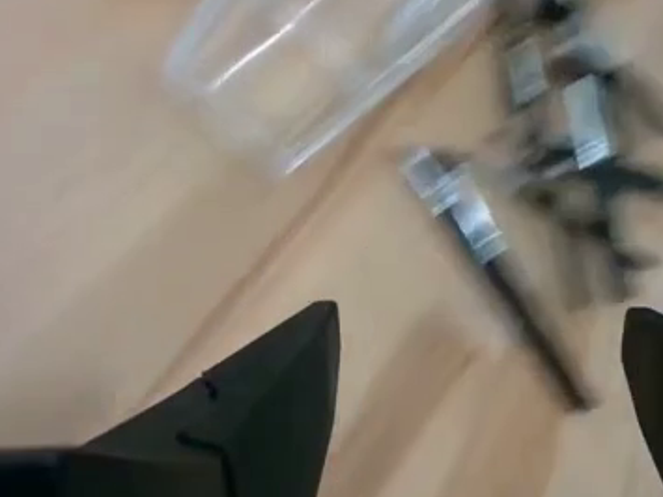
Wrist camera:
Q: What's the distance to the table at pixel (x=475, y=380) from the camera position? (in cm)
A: Depth: 22.1cm.
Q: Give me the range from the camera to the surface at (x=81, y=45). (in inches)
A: 7.3in from the camera.
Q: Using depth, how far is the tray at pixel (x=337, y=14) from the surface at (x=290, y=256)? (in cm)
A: About 10.0cm.
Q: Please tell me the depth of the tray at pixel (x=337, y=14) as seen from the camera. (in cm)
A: 23.3cm or so.
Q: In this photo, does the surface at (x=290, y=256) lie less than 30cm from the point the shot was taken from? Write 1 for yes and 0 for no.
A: 1
